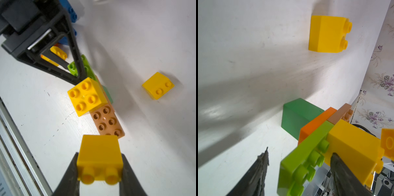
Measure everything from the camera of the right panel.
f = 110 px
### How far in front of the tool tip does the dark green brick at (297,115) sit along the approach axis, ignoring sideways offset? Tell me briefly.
Something like 0.04 metres.

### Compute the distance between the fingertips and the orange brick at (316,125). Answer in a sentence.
The gap is 0.03 metres.

